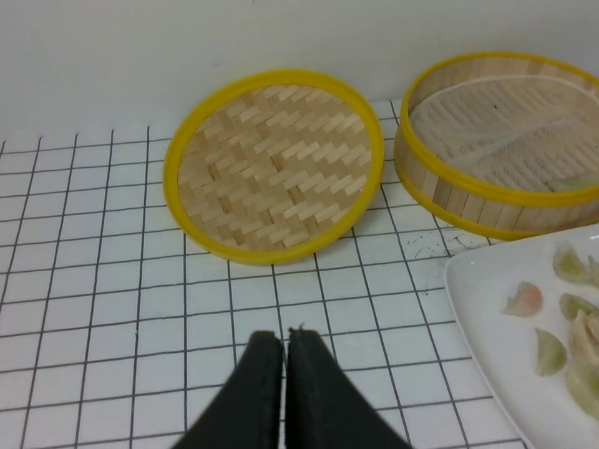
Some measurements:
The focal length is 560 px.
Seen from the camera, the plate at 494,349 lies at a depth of 53.2 centimeters.
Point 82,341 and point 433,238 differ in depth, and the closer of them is point 82,341.
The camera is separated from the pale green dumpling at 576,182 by 62.5 centimeters.
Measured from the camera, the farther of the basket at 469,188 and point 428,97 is point 428,97.
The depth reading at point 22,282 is 59.2 centimeters.
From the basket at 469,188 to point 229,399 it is 54.2 centimeters.
